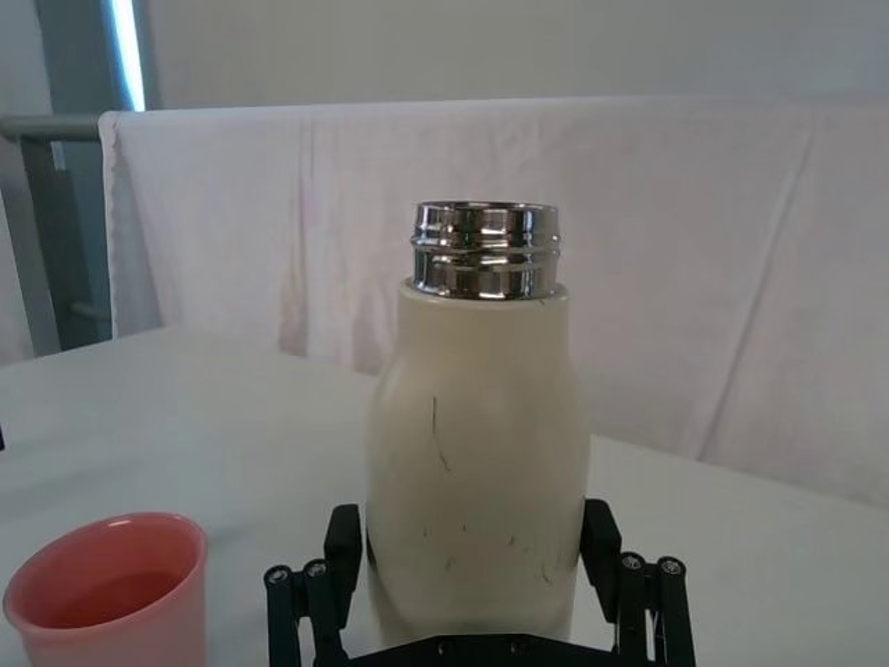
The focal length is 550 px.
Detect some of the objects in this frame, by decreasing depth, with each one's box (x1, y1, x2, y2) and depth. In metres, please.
white cloth: [0, 193, 33, 365], 1.143 m
white cloth: [101, 99, 820, 477], 0.742 m
pink cup: [3, 513, 207, 667], 0.239 m

